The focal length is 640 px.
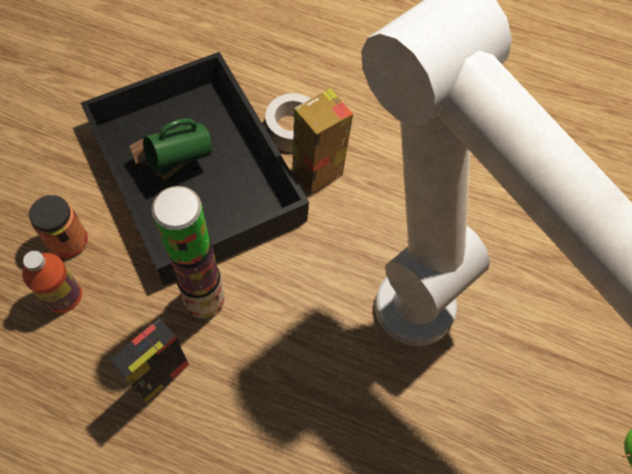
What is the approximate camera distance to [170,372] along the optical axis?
1070 mm

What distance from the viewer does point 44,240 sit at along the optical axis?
112.5 cm

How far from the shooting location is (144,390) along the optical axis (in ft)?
3.39

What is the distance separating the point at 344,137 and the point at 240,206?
0.814 feet

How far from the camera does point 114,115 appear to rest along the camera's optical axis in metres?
1.32

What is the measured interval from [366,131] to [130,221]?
0.52 m

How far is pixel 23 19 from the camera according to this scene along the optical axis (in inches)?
56.70

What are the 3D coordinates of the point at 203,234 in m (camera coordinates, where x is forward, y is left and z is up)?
(0.903, 0.159, 0.003)

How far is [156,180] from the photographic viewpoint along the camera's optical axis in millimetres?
1271

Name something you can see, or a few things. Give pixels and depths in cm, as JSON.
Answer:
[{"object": "mug", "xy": [177, 145], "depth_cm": 118.2}, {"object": "bottle", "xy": [51, 281], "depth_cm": 104.3}, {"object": "can", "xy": [181, 224], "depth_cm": 84.1}, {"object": "box", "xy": [150, 359], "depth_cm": 95.8}]

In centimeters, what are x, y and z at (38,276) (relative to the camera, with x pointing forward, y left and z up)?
(103.0, 45.0, -6.5)

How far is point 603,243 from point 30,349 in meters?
0.93

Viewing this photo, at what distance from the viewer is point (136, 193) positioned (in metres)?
1.26

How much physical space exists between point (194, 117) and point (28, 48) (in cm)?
41.7

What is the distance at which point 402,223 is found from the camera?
126.1 centimetres

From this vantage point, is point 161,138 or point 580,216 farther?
point 161,138

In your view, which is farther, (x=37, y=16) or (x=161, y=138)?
(x=37, y=16)

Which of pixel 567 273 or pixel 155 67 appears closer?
pixel 567 273
